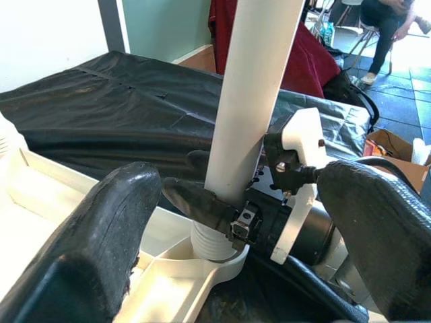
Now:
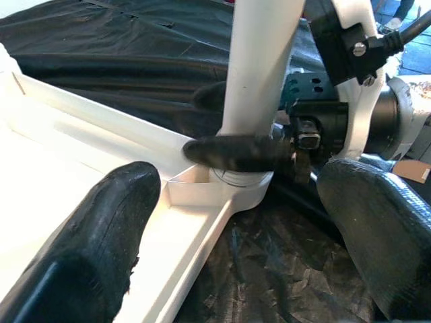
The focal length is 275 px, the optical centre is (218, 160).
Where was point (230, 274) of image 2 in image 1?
out of view
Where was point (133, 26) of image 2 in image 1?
[130, 97]
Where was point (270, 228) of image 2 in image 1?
[246, 298]
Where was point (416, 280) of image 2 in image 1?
on the gripper
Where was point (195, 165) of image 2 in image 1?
[181, 242]
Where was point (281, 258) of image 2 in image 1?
out of view
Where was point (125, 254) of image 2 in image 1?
on the gripper
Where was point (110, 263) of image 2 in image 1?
on the gripper
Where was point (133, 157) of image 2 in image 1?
hidden
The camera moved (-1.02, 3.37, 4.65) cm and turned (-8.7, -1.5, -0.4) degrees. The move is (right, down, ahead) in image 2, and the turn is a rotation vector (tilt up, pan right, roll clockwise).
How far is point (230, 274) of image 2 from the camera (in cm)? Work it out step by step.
In image 1: out of view, so can't triangulate
Estimated depth ≈ 19.9 cm
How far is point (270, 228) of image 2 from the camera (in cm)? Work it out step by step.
In image 1: (246, 298)
Lens distortion: small
Without the rotation = (246, 298) rotated by (8.7, 1.5, 0.4) degrees = (251, 250)
Disparity in y = 250 - 228 = 22 px
Pixels from centre = 250 - 160 = 90 px
Depth = (focal length · move down - pixels from centre · move ahead) / disparity = (275 · 3.37 - 90 · 4.65) / 22 = (926.75 - 418.5) / 22 = 508.25 / 22 = 23.1 cm
